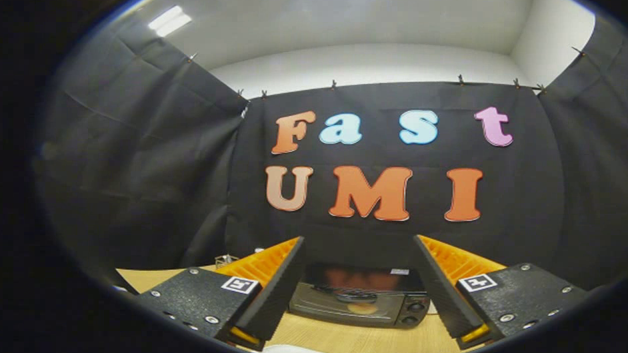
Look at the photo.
> Pixel (249, 290) and pixel (245, 203): which one is nearer to the camera?
pixel (249, 290)
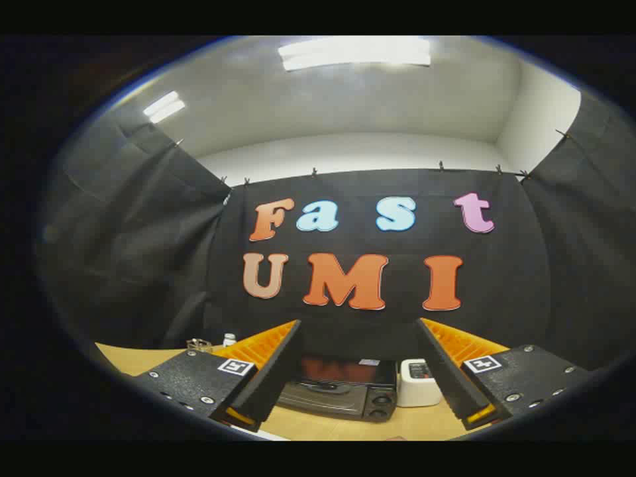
> Pixel (477, 372) and pixel (267, 372): which one is nearer to the camera?
pixel (477, 372)
